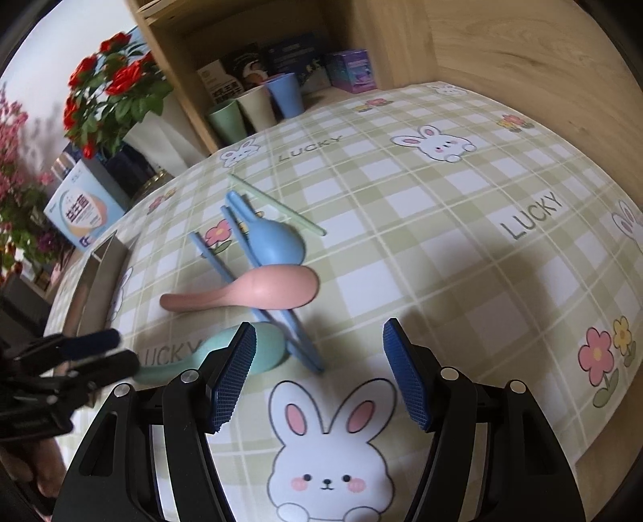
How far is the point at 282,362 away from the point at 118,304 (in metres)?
0.26

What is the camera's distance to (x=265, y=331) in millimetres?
151

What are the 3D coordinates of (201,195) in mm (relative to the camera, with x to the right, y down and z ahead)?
(-174, -107, 335)

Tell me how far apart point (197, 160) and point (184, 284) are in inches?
15.28

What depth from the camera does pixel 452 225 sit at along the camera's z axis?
168 millimetres

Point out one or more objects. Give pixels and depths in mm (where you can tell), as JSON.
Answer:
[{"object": "metal tray", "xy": [101, 281]}, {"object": "blue spoon", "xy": [277, 245], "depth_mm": 189}, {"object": "green spoon", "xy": [269, 345], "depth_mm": 145}, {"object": "pink spoon", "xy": [261, 289], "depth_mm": 166}, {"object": "green chopstick", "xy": [277, 205], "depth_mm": 240}, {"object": "box", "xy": [80, 209]}]

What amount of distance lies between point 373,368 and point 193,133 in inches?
21.73

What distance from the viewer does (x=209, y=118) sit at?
410mm

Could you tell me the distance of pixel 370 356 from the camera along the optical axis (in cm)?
13.3

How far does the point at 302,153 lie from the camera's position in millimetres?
310

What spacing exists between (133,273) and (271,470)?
0.31 meters

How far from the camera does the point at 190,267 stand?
23.5 centimetres

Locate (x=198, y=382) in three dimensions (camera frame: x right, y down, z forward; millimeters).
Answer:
(-40, 39, 70)

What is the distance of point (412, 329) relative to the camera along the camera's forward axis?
5.29 inches

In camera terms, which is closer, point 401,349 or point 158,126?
point 401,349

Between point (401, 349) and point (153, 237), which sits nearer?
point (401, 349)

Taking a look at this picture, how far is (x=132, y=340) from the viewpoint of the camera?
0.662 ft

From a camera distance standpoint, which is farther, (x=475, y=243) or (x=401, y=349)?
(x=475, y=243)
